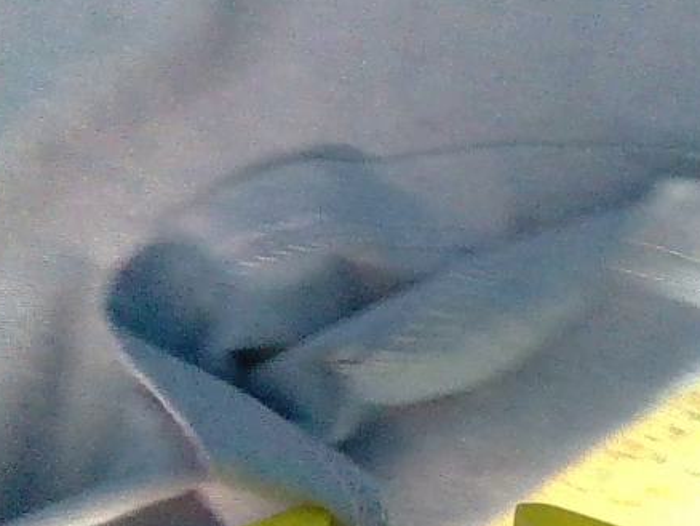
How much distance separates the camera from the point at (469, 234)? 12.7 centimetres
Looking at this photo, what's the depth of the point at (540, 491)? 13.0 centimetres
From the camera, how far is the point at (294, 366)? 12.4 centimetres
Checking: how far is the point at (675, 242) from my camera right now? 11.9 centimetres
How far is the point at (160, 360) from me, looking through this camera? 12.3 centimetres
